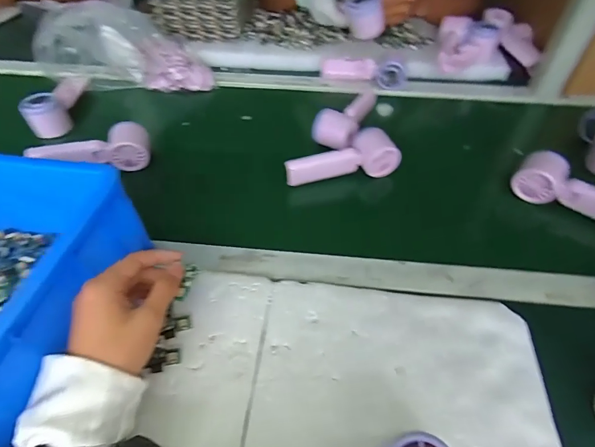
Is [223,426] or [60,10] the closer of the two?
[223,426]

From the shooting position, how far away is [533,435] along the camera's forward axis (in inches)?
12.71

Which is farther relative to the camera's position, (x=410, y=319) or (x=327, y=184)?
(x=327, y=184)

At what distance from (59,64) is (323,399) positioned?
2.317ft

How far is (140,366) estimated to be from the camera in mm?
294

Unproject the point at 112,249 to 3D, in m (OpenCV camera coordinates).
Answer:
(-0.187, 0.026, 0.373)

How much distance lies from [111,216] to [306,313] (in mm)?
220

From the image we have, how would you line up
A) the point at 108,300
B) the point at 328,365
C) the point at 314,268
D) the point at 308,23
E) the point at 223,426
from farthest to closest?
1. the point at 308,23
2. the point at 314,268
3. the point at 328,365
4. the point at 223,426
5. the point at 108,300

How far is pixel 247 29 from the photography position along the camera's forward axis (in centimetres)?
79.7

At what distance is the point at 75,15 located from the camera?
2.130 ft

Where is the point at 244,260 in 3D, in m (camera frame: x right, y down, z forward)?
(-0.065, 0.045, 0.455)

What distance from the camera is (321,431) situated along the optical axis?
12.62 inches

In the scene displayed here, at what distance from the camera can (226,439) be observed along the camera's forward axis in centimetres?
31.9

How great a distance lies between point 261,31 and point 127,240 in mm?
583

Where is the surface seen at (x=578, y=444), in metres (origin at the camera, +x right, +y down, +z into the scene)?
(0.276, 0.217, 0.363)

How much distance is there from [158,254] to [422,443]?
27.4cm

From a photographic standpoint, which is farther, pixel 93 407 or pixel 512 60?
pixel 512 60

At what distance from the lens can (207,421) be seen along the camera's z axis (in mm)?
324

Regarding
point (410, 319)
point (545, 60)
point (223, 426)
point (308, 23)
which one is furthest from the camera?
point (308, 23)

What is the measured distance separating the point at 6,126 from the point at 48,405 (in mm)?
1067

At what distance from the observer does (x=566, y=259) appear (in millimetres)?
511

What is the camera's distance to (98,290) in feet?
0.973

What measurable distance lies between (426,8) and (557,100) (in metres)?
0.305
